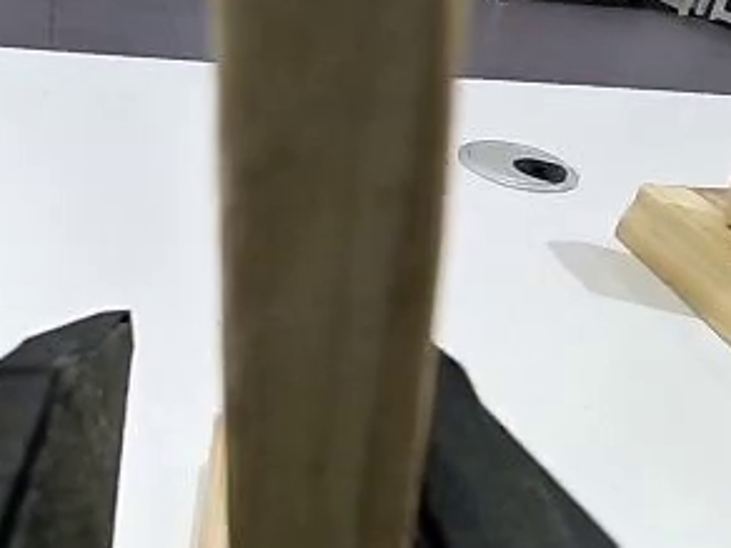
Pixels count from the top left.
Query: Does pixel 677,459 appear deeper in the image than pixel 619,296? Return JSON.
Result: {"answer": false}
Query: Pixel 33,486 is how far from the camera? I need it in mm. Return JSON.
Result: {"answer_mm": 60}
Query: Estimate depth: pixel 536,276. I need it in mm. Return JSON.
Result: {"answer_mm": 326}
